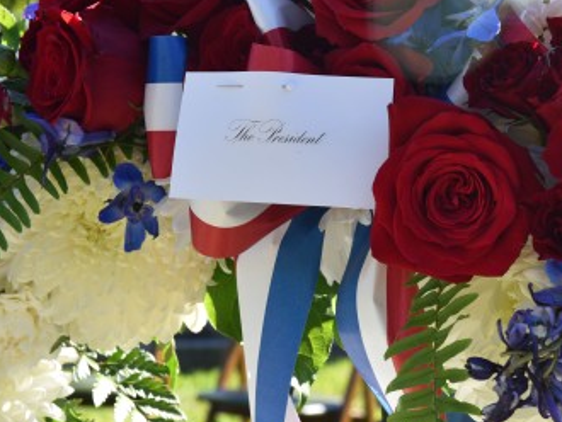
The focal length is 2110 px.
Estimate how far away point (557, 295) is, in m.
0.840
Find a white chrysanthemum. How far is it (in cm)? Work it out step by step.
Location: (106, 271)
Edge pixels: (9, 230), (206, 319)
Apparent size = sqrt((206 - 9)^2 + (319 - 230)^2) = 216 px
Actual size ≈ 10.0 cm
Depth = focal length * actual size / apparent size = 2110 * 10.0 / 216 = 97.7 cm
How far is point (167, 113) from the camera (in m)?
0.924
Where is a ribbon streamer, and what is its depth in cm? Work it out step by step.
Location: (164, 101)
Edge pixels: (159, 181), (167, 36)
Apparent size = sqrt((167 - 159)^2 + (181 - 36)^2) = 145 px
Actual size ≈ 6.4 cm
Depth = focal length * actual size / apparent size = 2110 * 6.4 / 145 = 93.1 cm
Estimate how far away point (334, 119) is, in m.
0.876
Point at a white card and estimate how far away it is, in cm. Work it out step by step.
Location: (281, 138)
Edge pixels: (176, 142), (389, 136)
Apparent size = sqrt((389 - 176)^2 + (142 - 136)^2) = 213 px
Actual size ≈ 8.9 cm
Depth = focal length * actual size / apparent size = 2110 * 8.9 / 213 = 88.2 cm
